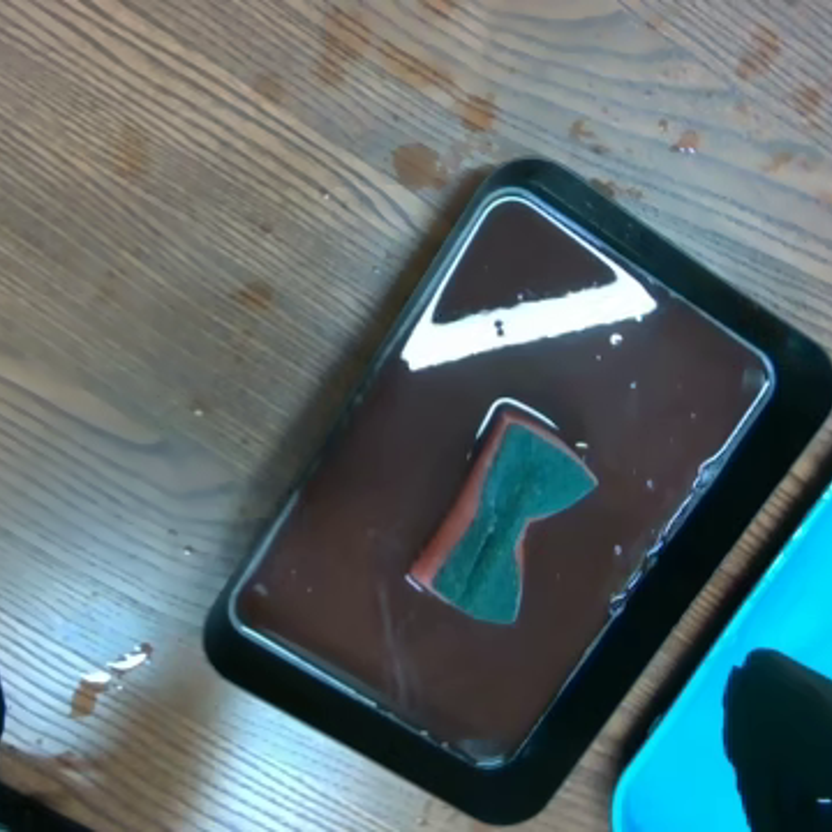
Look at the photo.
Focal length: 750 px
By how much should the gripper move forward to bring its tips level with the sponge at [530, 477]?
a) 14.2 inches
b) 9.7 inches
b)
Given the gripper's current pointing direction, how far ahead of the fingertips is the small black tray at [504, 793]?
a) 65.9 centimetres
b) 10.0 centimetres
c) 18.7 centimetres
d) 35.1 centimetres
c)
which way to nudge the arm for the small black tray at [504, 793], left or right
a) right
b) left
a)
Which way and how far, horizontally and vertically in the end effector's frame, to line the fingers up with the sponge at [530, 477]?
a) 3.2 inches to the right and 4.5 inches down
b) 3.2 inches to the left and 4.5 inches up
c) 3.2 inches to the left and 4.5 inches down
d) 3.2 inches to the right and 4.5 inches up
a)
